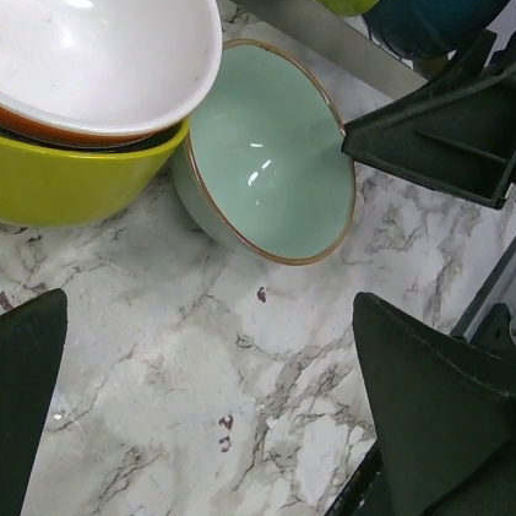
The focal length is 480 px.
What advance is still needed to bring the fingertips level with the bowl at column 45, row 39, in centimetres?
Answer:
10.7 centimetres.
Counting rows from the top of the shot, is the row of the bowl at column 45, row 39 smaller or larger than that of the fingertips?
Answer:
Smaller.
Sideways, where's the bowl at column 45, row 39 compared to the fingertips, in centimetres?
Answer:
Left: 6.8 centimetres.
